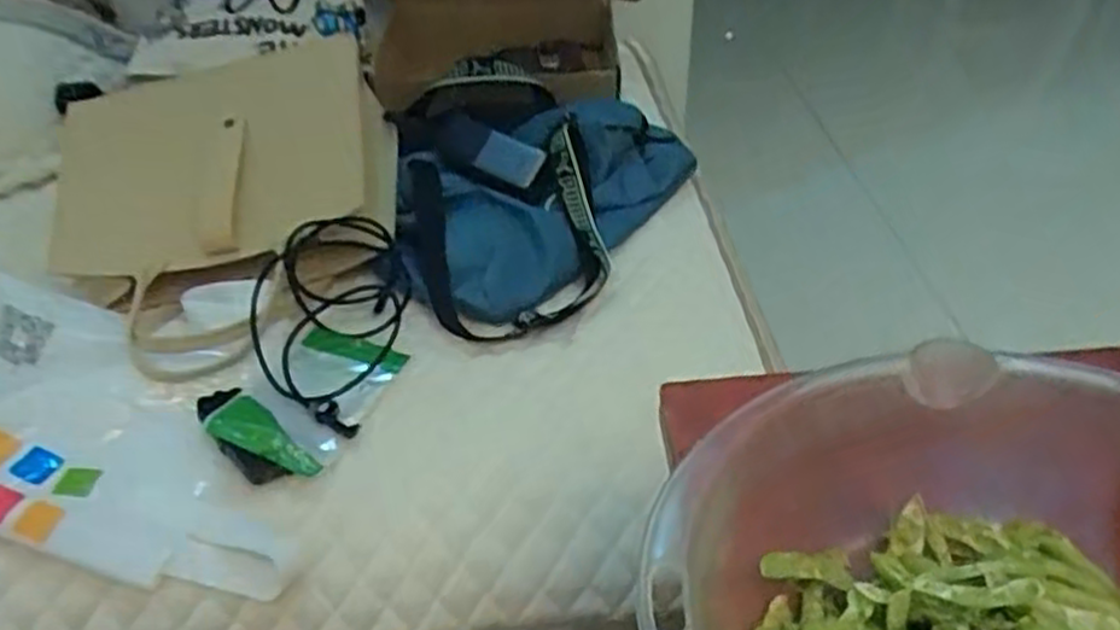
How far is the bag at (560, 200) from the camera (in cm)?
97.8
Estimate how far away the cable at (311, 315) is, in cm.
81.6
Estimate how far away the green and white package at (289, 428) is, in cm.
79.9
